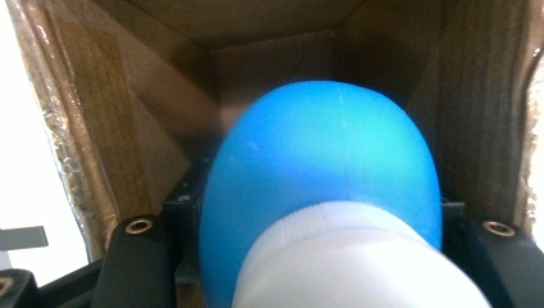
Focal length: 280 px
### Need the farther of the spot at pixel (16, 117) and the spot at pixel (289, 159) from the camera.
The spot at pixel (16, 117).

### Which is farther away in this picture, the spot at pixel (244, 46) or the spot at pixel (64, 267)?
The spot at pixel (64, 267).

### Ranking the spot at pixel (335, 13) and the spot at pixel (271, 188) by distance from the camera, which comes out farther?
The spot at pixel (335, 13).

### Not the pixel distance, the real one: how far is the spot at pixel (64, 267) from the spot at pixel (16, 117)?
About 5.7 inches.

### I need to know if the spot at pixel (289, 153) is closer than 1.2 inches to the camera.
No.

